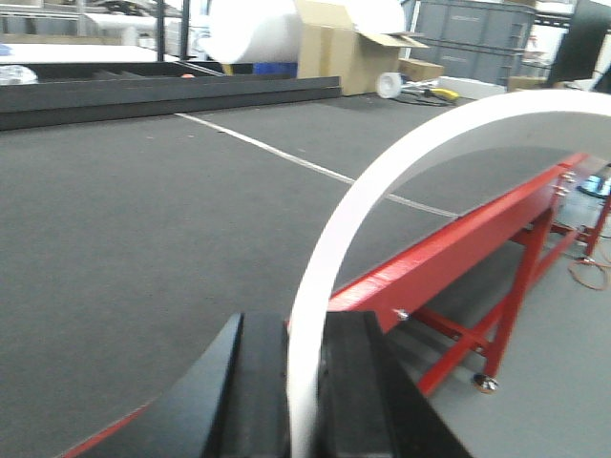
Operator: What distance separates the spot at pixel (x=120, y=395) from the spot at pixel (x=562, y=140), in cm?
Robot: ~41cm
Operator: How far into the scene is the spot at pixel (x=554, y=415), counting from the camera, in cm?
Robot: ~137cm
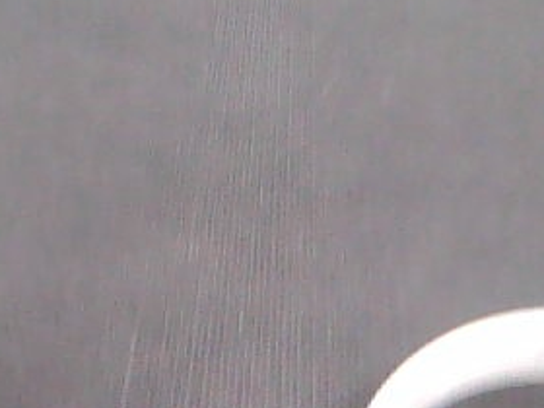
Operator: What distance separates the spot at pixel (x=354, y=389) from the spot at pixel (x=142, y=113), in cm?
Robot: ~15cm
Operator: How far into the scene is the spot at pixel (x=459, y=311), counting from the camera, in cm?
Robot: ~33cm
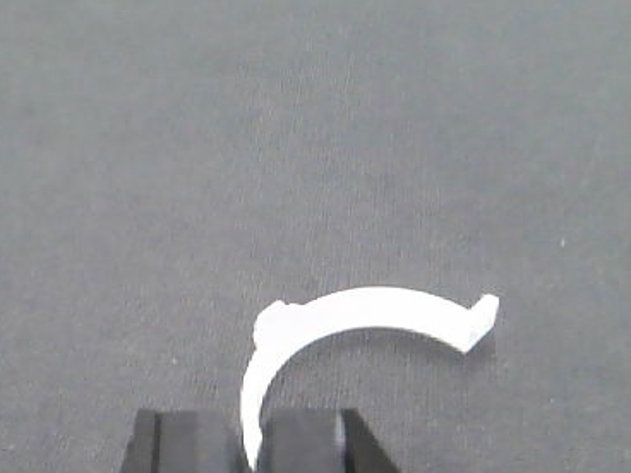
Operator: What distance separates the spot at pixel (x=40, y=237) from the spot at pixel (x=19, y=185), in cm?
Robot: ~4cm
Operator: How far into the scene is the spot at pixel (x=614, y=357), counting from the camera, in cm?
Robot: ~39cm
